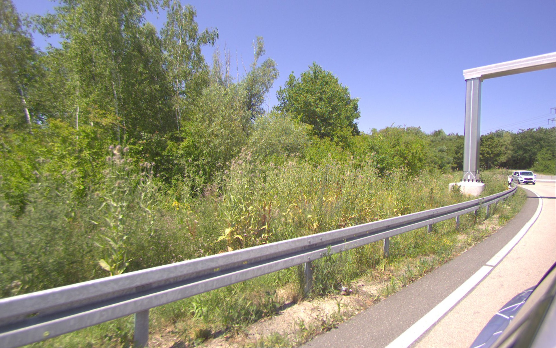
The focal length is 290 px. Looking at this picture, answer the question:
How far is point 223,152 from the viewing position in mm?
11730

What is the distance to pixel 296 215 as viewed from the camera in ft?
25.4

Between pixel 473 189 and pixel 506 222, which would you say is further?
pixel 473 189

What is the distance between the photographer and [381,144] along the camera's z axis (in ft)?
67.0

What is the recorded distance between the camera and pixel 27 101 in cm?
1026

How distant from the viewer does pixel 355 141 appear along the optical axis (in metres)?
20.9

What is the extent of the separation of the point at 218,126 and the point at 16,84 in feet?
23.6

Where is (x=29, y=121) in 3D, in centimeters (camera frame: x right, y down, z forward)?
(-844, -164, 989)

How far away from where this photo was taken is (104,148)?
8.80 meters

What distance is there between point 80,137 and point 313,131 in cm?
1450

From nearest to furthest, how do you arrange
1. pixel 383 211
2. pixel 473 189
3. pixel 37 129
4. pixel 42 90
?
pixel 383 211 < pixel 37 129 < pixel 42 90 < pixel 473 189

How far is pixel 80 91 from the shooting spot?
34.1 ft

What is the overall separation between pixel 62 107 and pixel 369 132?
67.6 ft

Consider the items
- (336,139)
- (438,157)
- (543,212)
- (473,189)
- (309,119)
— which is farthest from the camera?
(438,157)

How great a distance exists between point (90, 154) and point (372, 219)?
958cm

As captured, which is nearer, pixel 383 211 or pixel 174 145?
pixel 383 211

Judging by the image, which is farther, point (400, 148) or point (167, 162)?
point (400, 148)

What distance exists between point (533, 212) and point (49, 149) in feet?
58.7

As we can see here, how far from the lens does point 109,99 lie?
1045 centimetres

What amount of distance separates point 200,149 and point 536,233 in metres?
10.3

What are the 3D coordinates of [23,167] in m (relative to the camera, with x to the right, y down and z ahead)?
(-6.32, -0.09, 7.25)

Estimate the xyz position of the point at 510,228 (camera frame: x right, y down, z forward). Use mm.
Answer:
(6431, 1513, 7829)

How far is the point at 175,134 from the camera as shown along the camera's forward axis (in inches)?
483
